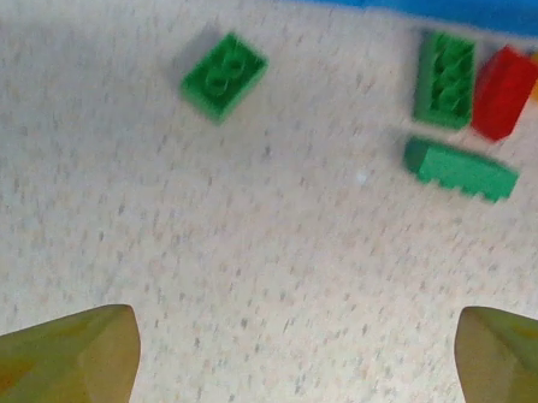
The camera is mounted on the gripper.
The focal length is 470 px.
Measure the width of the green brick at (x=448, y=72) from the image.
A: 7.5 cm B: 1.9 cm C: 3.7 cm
C: 3.7 cm
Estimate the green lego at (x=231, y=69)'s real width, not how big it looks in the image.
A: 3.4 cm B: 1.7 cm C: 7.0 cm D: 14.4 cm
A: 3.4 cm
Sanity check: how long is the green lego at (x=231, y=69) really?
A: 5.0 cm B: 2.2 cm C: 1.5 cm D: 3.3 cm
A: 5.0 cm
